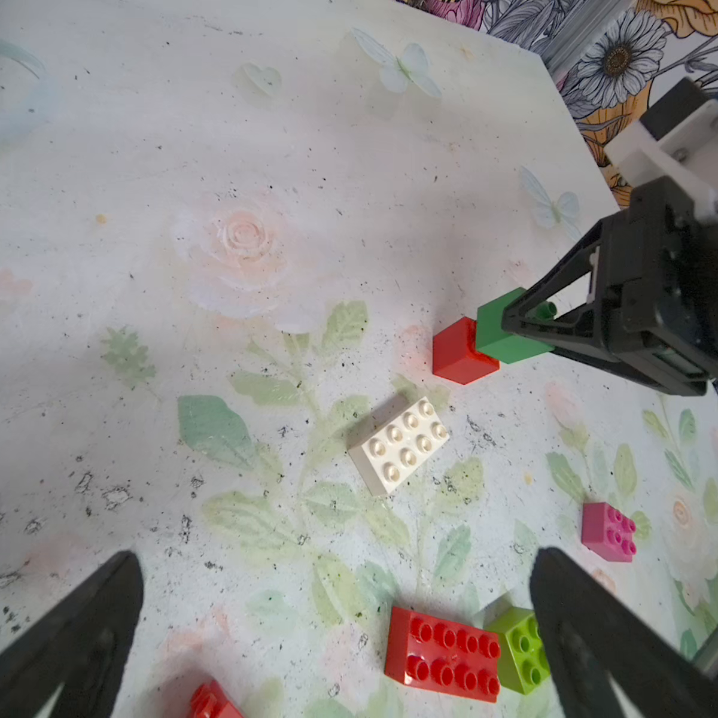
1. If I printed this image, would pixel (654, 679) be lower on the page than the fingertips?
yep
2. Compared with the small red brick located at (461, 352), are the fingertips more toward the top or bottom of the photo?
bottom
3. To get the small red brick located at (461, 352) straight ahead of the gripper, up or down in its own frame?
down
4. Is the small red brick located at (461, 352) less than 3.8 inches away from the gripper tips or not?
nope
